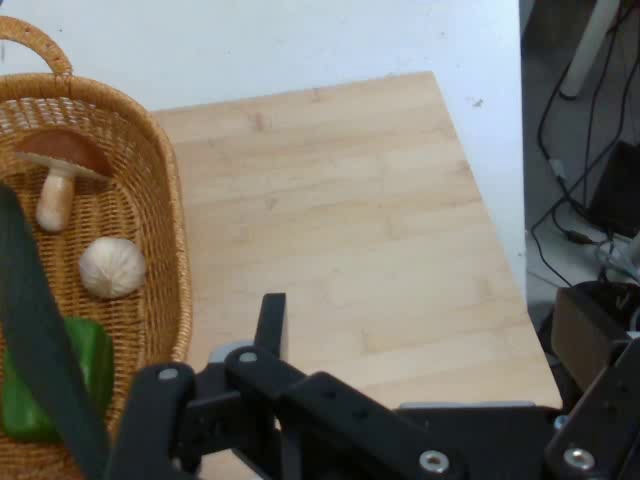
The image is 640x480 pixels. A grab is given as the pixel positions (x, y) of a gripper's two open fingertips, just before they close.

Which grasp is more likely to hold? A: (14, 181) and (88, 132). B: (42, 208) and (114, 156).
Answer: A

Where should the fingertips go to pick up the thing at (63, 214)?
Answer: [[73, 125], [92, 199]]

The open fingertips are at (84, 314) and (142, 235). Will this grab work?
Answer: Yes

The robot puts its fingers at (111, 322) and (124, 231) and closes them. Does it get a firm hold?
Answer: Yes

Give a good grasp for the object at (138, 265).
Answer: [[74, 297], [157, 253]]

